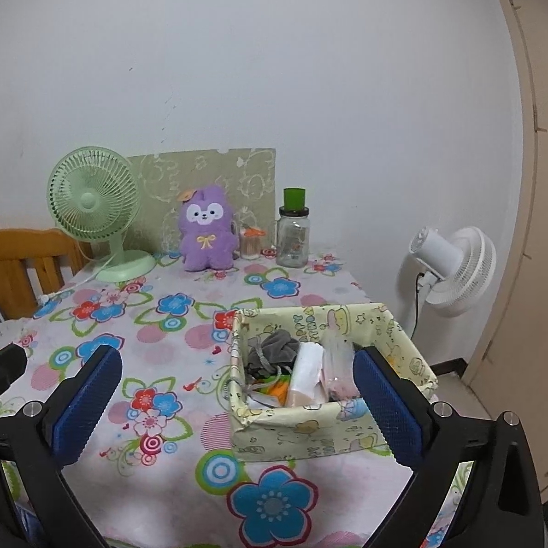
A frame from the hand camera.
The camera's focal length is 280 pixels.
[request] Find the pale yellow fabric box and give the pixel. Not visible? Then just say 'none'.
[reply] (x=324, y=367)
[request] Locate a green desk fan with one point. Not visible? Then just say 'none'.
[reply] (x=96, y=209)
[request] Give the pixel coordinates of the purple plush toy. Not visible? Then just say 'none'.
[reply] (x=206, y=236)
